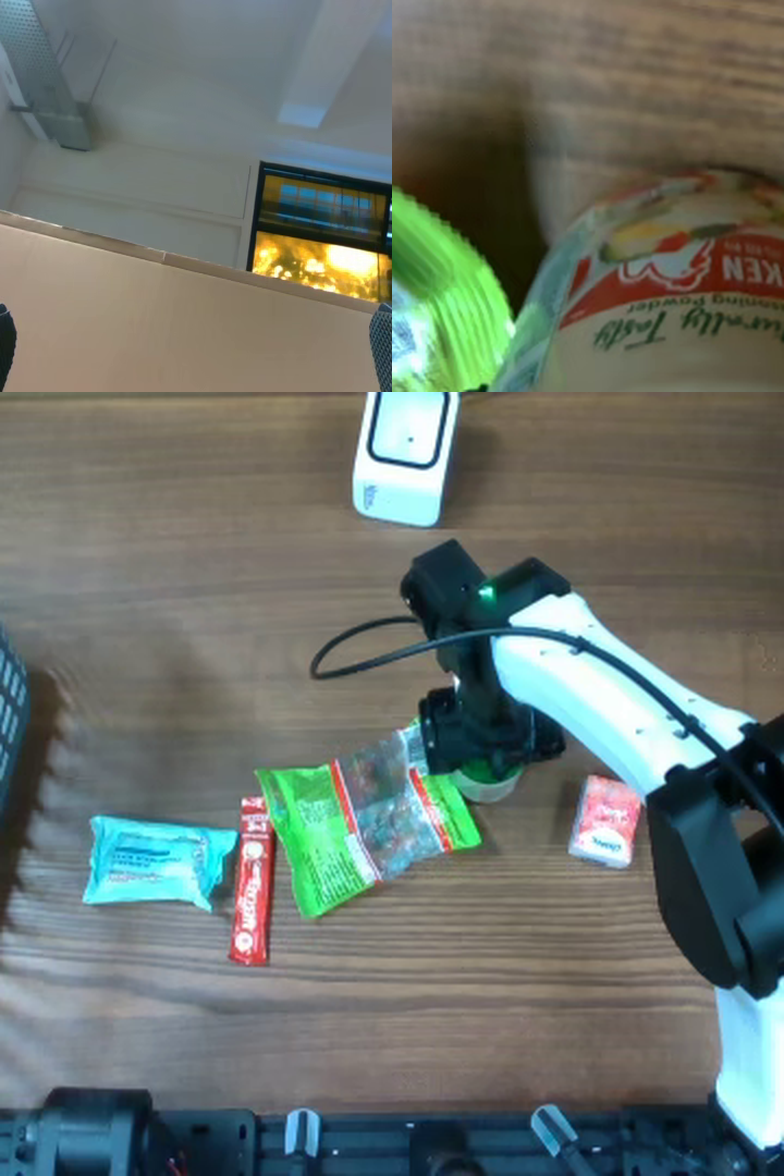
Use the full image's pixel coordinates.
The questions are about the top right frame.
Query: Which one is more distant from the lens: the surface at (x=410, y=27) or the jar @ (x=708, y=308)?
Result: surface at (x=410, y=27)
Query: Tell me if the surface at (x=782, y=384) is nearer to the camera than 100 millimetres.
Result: Yep
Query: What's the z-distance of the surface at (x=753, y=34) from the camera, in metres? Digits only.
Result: 0.095
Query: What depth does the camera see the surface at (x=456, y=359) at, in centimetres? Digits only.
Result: 11.4
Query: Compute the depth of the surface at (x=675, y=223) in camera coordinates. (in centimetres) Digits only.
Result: 8.8
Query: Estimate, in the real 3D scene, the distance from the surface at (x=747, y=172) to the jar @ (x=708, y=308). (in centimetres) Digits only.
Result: 4.2
